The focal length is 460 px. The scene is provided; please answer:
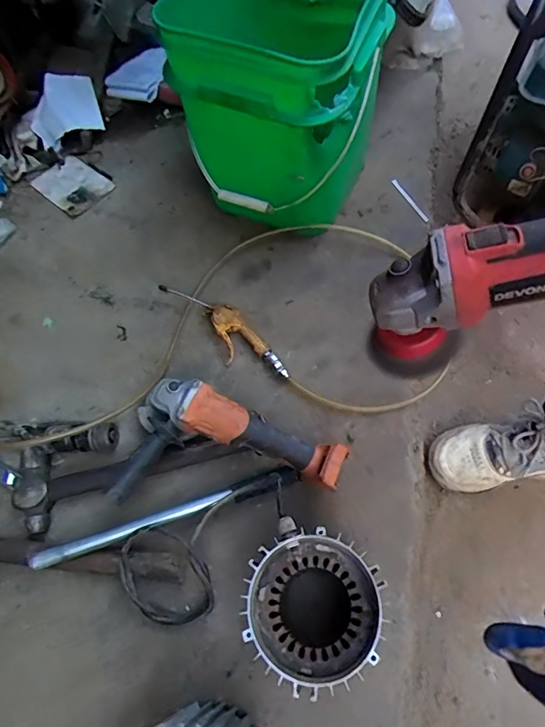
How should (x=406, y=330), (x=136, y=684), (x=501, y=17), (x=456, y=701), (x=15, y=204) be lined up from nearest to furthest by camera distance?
(x=406, y=330), (x=136, y=684), (x=456, y=701), (x=15, y=204), (x=501, y=17)

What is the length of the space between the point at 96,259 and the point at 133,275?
6.3 cm

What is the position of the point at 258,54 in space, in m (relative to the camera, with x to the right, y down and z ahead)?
(-0.016, -0.359, 0.535)

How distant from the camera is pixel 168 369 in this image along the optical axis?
71.1 cm

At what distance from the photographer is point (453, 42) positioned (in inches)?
33.47

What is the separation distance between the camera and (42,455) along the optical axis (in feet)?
1.995

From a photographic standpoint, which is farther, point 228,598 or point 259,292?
point 259,292

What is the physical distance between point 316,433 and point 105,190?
52.1cm

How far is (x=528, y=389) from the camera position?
0.788 meters

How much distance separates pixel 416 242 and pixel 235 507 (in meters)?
0.527

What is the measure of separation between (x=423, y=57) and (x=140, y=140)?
1.801 ft

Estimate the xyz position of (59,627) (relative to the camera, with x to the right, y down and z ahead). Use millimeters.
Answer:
(-256, 318, 554)

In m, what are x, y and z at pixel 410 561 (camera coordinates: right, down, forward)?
(0.178, 0.256, 0.593)

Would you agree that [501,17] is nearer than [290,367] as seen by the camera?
No

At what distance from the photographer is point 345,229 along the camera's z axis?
2.613 ft

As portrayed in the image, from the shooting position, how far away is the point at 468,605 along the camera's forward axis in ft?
2.147

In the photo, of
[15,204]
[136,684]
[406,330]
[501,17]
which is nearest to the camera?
[406,330]

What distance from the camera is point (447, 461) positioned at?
2.287 ft

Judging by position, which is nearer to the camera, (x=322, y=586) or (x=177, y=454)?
(x=322, y=586)

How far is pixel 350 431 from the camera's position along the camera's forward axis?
65.8 centimetres

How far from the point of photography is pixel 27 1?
0.464 m

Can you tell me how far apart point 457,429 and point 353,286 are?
0.288 m

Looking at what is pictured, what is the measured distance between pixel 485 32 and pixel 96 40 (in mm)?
856
